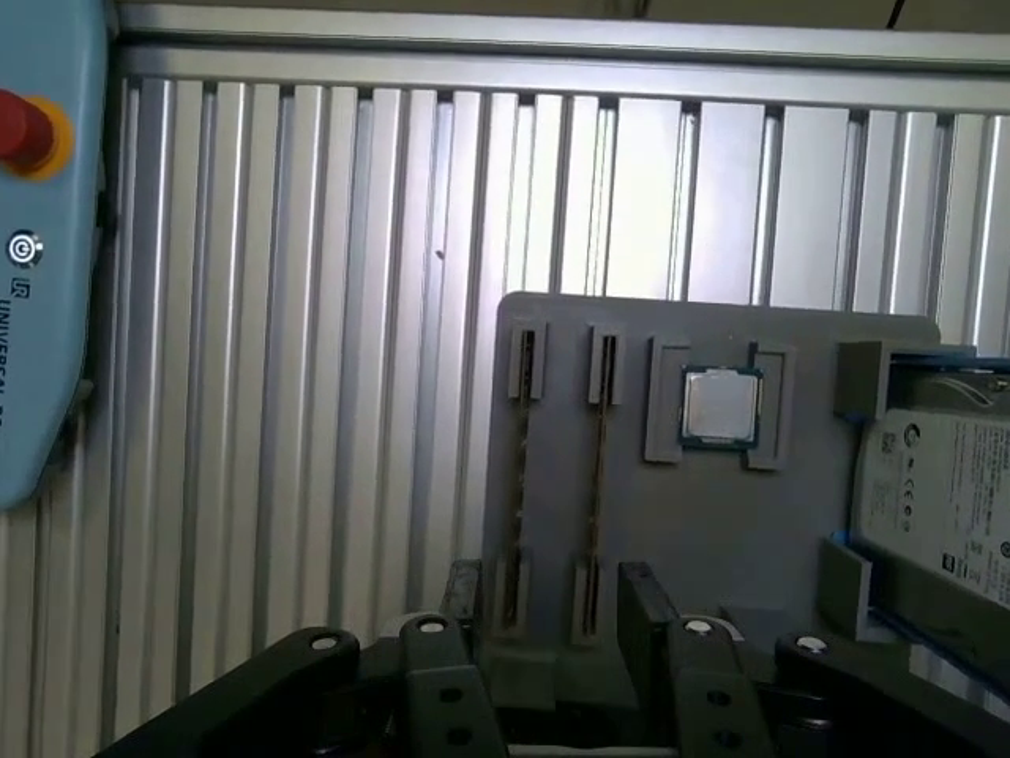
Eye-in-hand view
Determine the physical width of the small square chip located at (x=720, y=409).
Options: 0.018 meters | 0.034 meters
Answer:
0.034 meters
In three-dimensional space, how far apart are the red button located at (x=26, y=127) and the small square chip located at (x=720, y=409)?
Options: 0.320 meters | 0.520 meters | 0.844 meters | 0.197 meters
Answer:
0.320 meters
